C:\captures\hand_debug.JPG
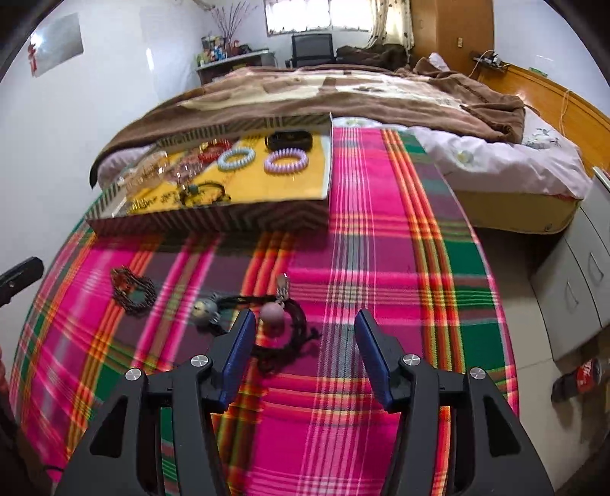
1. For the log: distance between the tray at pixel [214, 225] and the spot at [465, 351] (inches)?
Roughly 8.9 inches in a straight line.
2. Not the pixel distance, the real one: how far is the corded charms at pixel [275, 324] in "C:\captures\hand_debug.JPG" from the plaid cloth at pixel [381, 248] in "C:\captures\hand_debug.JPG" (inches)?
4.0 inches
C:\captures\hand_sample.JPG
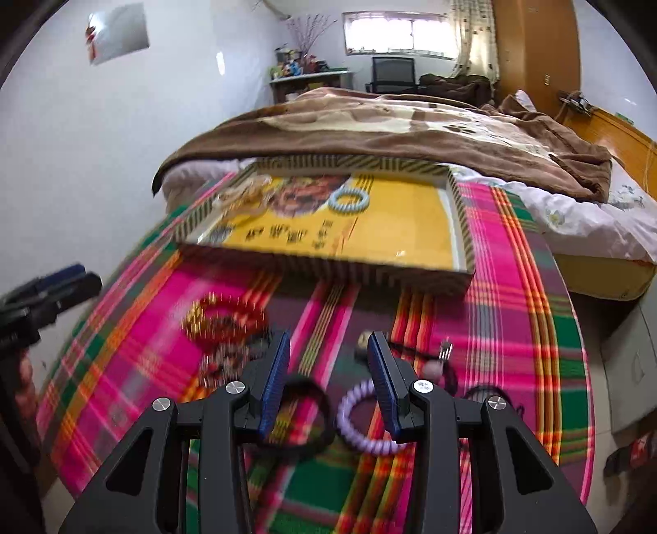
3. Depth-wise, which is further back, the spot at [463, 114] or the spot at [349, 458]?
Farther: the spot at [463, 114]
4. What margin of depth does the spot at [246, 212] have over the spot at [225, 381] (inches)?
5.8 inches, approximately.
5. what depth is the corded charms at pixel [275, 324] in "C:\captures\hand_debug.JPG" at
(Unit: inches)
Maybe 5.6 inches.
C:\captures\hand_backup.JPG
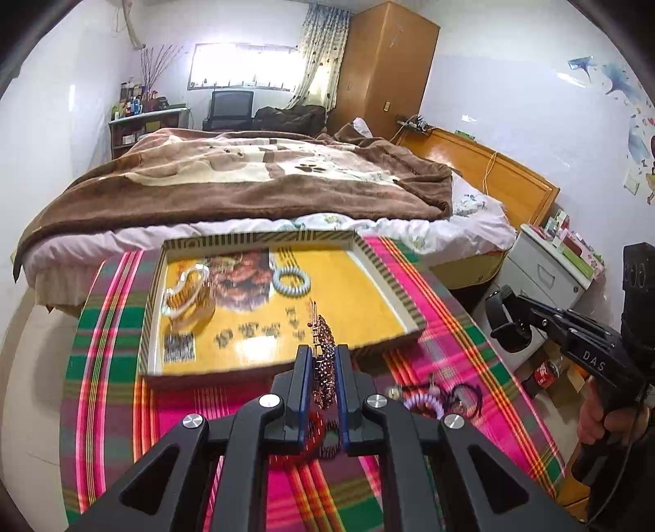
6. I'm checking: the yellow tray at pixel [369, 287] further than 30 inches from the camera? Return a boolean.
False
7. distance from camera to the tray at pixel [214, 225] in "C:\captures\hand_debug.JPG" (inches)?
About 7.9 inches from the camera.
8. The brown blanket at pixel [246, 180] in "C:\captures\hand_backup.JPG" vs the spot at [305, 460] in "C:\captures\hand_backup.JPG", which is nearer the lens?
The spot at [305, 460] in "C:\captures\hand_backup.JPG", it seems.
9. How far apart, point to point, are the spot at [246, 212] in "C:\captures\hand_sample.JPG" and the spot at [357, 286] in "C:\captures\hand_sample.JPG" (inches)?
7.2 inches or so.
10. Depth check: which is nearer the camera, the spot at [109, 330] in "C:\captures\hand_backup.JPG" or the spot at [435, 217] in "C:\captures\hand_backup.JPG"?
The spot at [109, 330] in "C:\captures\hand_backup.JPG".
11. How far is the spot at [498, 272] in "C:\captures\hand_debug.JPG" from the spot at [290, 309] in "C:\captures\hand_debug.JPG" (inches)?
37.3 inches or so.
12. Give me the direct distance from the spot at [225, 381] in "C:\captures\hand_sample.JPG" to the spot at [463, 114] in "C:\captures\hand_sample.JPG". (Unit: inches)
Approximately 62.9 inches.
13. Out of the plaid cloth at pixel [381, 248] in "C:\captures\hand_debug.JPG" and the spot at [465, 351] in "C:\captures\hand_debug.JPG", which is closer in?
The spot at [465, 351] in "C:\captures\hand_debug.JPG", by the look of it.
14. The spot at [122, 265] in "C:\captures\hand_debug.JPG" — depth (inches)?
7.8 inches.
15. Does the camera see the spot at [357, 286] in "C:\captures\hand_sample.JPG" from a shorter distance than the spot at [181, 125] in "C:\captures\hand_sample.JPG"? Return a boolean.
True
